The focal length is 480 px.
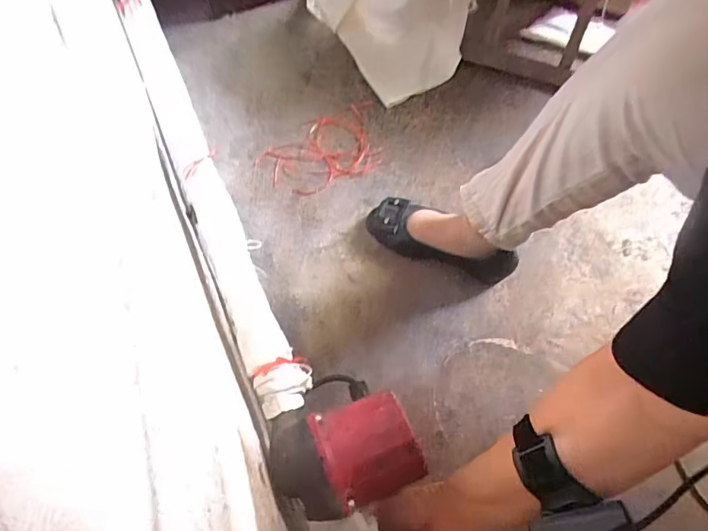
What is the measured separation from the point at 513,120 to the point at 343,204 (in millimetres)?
346

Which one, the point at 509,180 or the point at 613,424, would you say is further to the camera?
the point at 509,180

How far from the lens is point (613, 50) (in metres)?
0.395

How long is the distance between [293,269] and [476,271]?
272 mm

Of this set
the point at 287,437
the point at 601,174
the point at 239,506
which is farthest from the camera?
the point at 601,174

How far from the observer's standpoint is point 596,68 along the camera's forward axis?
0.407m

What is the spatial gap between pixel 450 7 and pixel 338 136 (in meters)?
0.308

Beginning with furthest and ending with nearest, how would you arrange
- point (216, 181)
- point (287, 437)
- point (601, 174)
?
point (216, 181) > point (601, 174) > point (287, 437)

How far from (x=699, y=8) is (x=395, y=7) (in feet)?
1.782

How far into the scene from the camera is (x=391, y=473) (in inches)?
14.68

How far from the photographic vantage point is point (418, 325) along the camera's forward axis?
0.695 m

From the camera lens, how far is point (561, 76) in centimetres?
86.2

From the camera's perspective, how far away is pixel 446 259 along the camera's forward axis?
2.354ft

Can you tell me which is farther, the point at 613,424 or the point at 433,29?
the point at 433,29

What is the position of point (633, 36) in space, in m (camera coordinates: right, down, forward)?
(0.210, -0.172, 0.378)

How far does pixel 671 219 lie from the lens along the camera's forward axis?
30.19 inches

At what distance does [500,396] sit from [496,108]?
50.5cm

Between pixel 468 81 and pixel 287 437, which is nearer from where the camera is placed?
pixel 287 437

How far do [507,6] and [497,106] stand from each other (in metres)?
0.166

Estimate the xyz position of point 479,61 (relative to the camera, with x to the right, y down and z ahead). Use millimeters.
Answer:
(225, -367, 889)

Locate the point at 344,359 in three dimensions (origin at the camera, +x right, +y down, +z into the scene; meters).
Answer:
(-0.014, 0.132, 0.665)

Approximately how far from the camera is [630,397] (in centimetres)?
33.2

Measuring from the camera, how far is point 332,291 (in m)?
0.712
